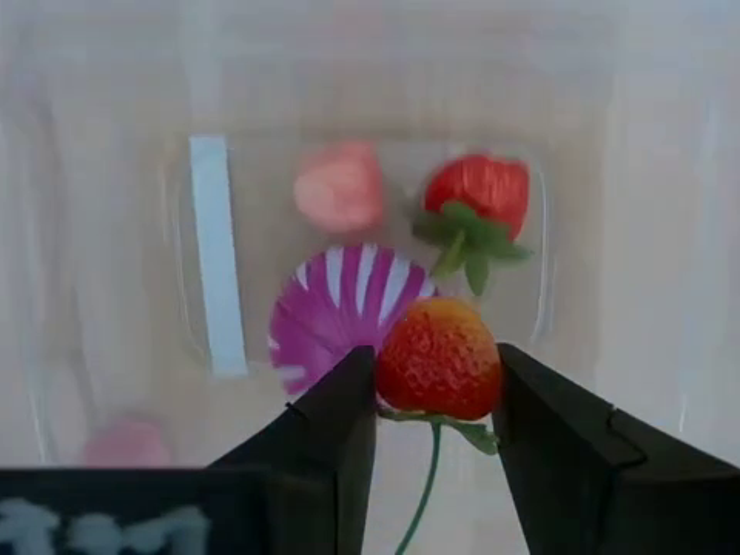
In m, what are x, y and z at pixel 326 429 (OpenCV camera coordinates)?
(-0.006, 0.021, 0.067)

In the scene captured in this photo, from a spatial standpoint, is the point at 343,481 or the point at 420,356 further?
the point at 420,356

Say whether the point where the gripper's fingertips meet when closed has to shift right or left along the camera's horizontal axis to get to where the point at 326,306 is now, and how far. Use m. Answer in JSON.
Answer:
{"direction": "left", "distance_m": 0.025}

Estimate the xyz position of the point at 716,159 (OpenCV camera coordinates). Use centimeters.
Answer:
(12.3, -4.2, 17.2)

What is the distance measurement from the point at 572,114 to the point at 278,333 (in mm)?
123

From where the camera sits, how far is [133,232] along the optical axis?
171mm

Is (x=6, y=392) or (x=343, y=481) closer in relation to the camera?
(x=343, y=481)

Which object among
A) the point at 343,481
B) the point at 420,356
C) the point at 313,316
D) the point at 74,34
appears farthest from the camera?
the point at 74,34

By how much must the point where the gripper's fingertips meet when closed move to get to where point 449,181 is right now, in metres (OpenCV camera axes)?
(0.010, -0.048, 0.037)

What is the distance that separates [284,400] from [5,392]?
0.10 metres

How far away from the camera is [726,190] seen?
174 millimetres

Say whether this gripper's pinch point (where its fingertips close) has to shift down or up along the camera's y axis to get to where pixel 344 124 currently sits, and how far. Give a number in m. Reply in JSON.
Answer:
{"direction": "up", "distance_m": 0.071}

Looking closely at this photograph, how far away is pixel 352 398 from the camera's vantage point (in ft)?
0.25

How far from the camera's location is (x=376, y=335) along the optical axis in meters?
0.13

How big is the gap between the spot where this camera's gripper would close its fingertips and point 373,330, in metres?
0.03

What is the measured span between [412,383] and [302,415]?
0.03 metres

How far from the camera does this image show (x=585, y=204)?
0.17 meters

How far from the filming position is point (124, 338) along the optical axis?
0.582 ft

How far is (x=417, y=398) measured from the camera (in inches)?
3.56

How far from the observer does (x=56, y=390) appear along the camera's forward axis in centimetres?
18.0

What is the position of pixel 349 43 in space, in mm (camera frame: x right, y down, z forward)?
(-7, -77, 163)

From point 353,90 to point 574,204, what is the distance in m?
0.09

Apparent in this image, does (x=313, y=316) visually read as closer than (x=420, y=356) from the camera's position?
No

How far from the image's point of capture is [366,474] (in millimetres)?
83

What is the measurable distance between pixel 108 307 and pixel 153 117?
0.07m

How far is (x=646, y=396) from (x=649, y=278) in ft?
0.15

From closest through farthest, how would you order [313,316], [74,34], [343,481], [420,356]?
[343,481]
[420,356]
[313,316]
[74,34]
